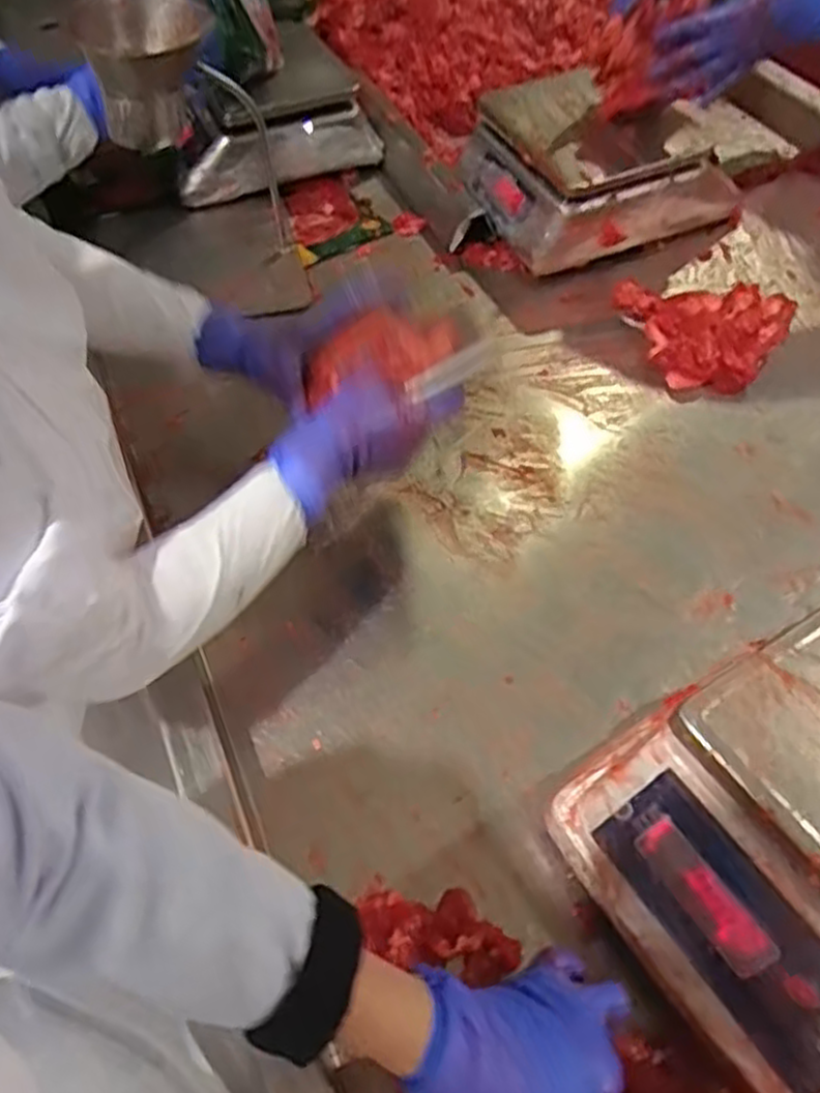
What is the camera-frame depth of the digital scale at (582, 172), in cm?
92.3
